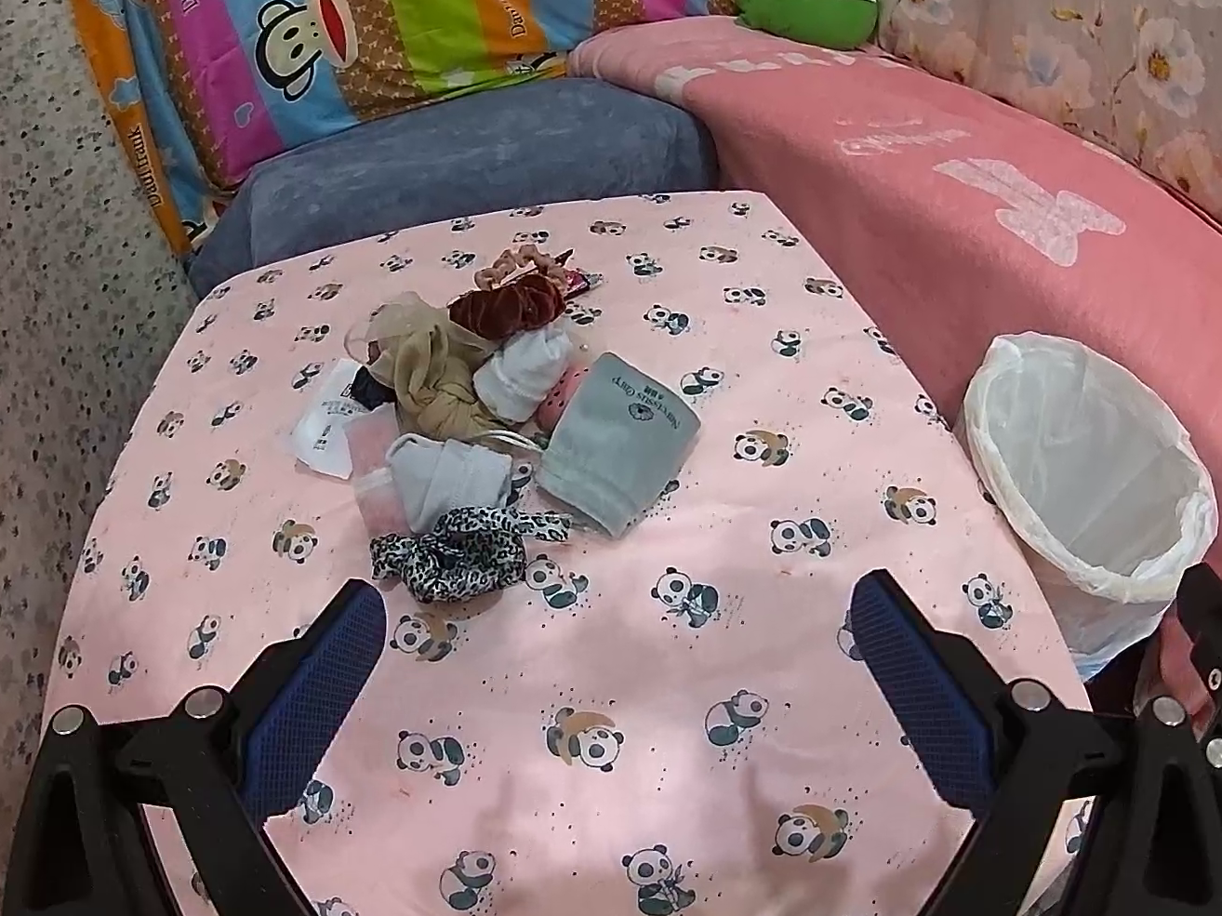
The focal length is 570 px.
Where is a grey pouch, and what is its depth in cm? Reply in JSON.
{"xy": [624, 433], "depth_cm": 32.1}
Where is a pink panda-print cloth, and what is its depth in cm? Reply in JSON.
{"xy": [624, 782], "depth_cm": 22.1}
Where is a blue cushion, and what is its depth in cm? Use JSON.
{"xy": [547, 139], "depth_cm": 78.7}
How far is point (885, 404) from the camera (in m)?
0.371
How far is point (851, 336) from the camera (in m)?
0.423
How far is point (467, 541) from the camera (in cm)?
29.6
